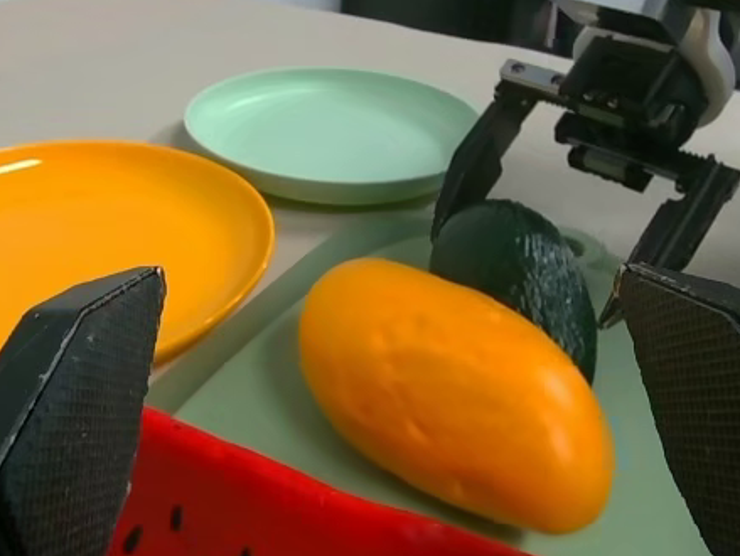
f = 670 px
Input: How far into the scene is point <238, 511>, counting from the camera? [cm] A rough figure will do. Leave out the unit.
Output: 12
Input: How far into the scene is point <375, 226>, counting from the camera? [cm] A rough figure will do. Leave out the unit.
Output: 36
Input: How far into the scene is point <349, 359>, counting from the camera? [cm] A rough figure will do. Leave out the unit.
Output: 20
Input: How far into the scene is point <107, 369>, counting from the camera? [cm] A rough figure will do. Leave out the unit.
Output: 8
Input: How far into the scene is point <64, 457>, counting from the camera? [cm] A rough figure will do. Leave out the unit.
Output: 7
Input: How far into the scene is point <208, 454>, counting from the camera? [cm] A rough figure will do. Leave out the unit.
Output: 12
Input: What is the depth value of point <154, 192>? [cm] A rough figure will do. Leave out the unit.
Output: 36
